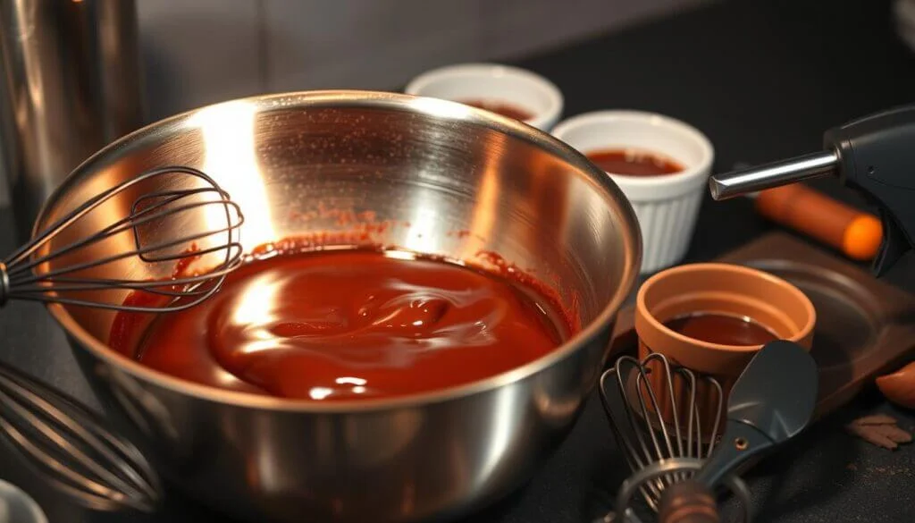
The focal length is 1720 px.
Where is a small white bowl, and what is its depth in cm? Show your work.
Position in the image: (658, 191)
Opposite edges: (611, 111), (690, 239)
Size in pixels = √((690 − 611)² + (239 − 111)²) = 150 px
Physical size ≈ 7.5 cm
Depth = focal length × physical size / size in pixels = 1720 × 7.5 / 150 = 86.0 cm
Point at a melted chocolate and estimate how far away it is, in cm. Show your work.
Position in the image: (348, 327)
Opposite edges: (111, 341), (565, 320)
Size in pixels = √((565 − 111)² + (341 − 320)²) = 454 px
Physical size ≈ 18.4 cm
Depth = focal length × physical size / size in pixels = 1720 × 18.4 / 454 = 69.7 cm
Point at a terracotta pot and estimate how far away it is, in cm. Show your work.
Position in the image: (716, 299)
Opposite edges: (639, 352), (801, 292)
Size in pixels = √((801 − 639)² + (352 − 292)²) = 173 px
Physical size ≈ 7.6 cm
Depth = focal length × physical size / size in pixels = 1720 × 7.6 / 173 = 75.6 cm
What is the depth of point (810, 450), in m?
0.734
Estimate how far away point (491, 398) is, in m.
0.597
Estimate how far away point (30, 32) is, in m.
0.760
